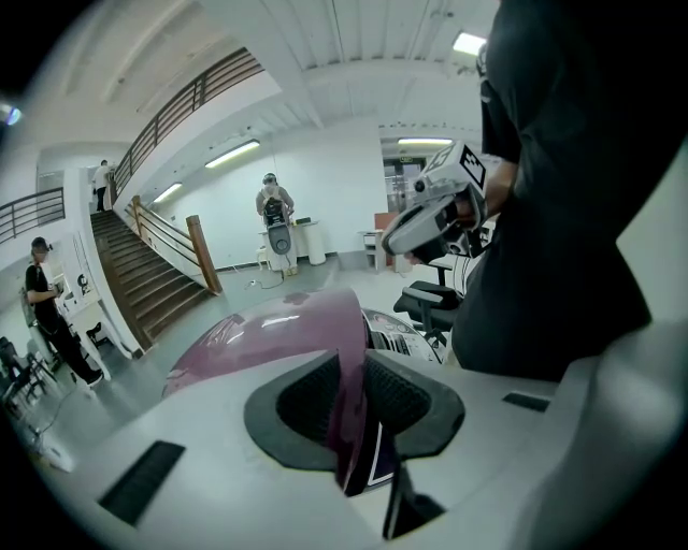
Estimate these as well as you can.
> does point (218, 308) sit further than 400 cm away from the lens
no
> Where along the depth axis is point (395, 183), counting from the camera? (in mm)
4917 mm
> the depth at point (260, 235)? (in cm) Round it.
310 cm
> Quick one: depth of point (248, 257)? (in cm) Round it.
330 cm
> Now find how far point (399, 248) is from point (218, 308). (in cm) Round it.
244 cm
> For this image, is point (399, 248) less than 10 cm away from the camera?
no
